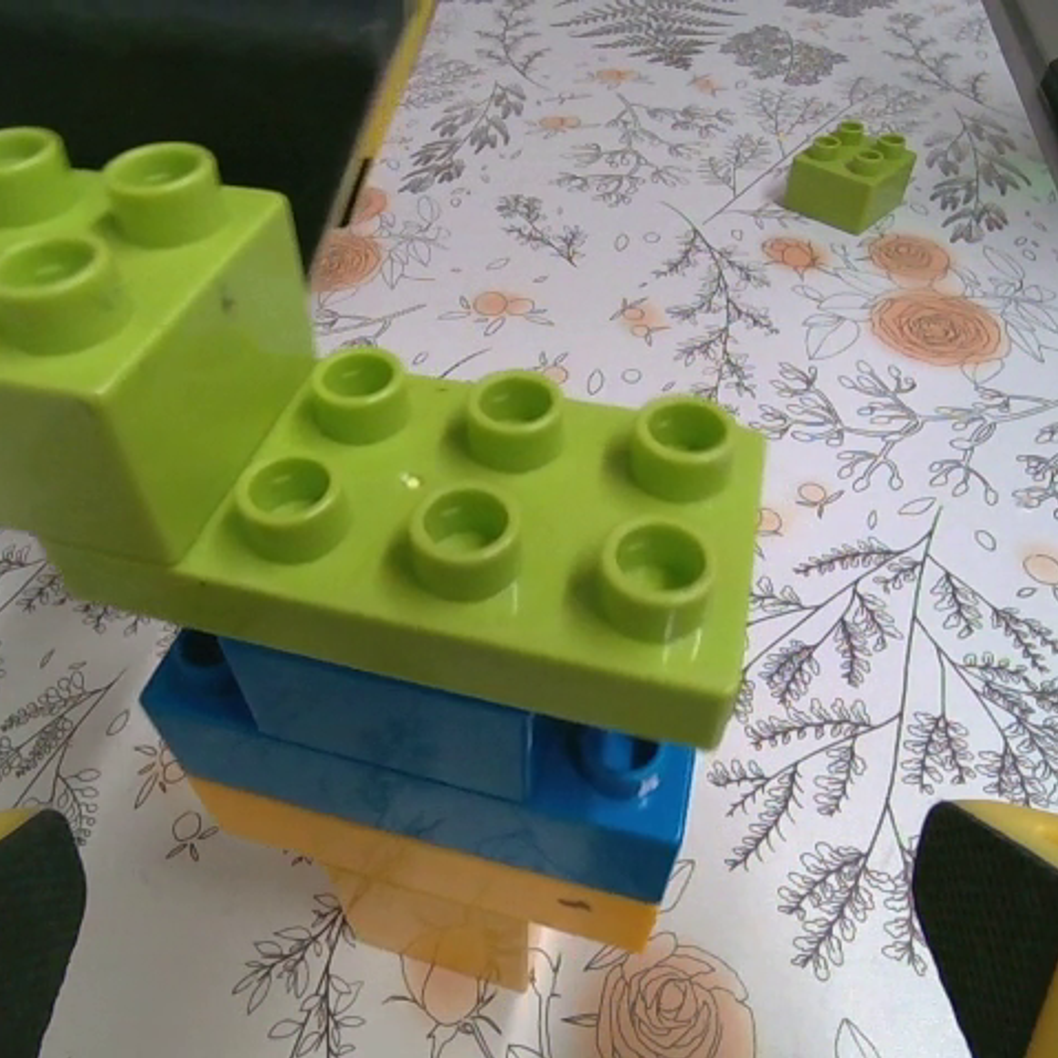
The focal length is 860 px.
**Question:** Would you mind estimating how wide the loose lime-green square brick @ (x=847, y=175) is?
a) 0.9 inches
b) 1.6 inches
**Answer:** b) 1.6 inches

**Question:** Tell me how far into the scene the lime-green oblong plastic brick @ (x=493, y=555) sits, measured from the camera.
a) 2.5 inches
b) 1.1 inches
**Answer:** a) 2.5 inches

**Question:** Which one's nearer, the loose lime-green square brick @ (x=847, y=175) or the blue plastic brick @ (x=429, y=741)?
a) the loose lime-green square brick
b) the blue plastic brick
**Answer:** b) the blue plastic brick

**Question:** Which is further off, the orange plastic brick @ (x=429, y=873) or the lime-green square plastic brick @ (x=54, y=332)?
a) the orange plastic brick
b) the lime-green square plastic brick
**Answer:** a) the orange plastic brick

